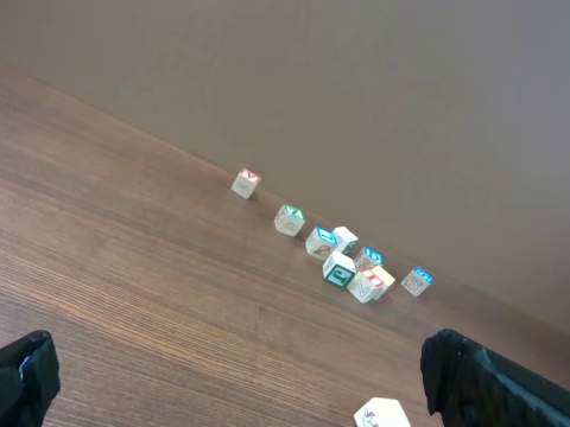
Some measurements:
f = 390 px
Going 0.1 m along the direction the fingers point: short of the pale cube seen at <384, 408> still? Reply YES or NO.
YES
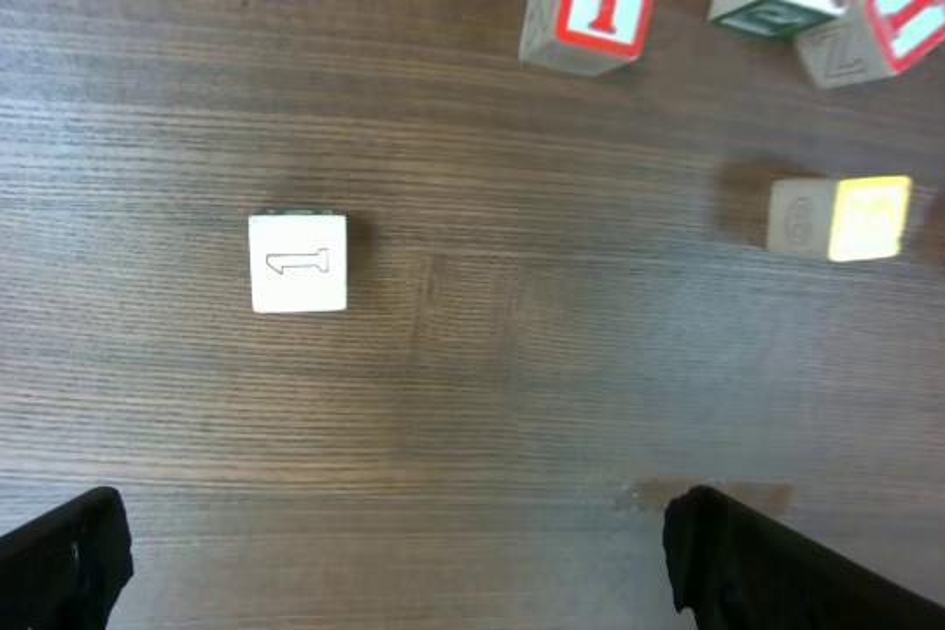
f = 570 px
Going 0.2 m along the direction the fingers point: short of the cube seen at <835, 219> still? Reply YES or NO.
NO
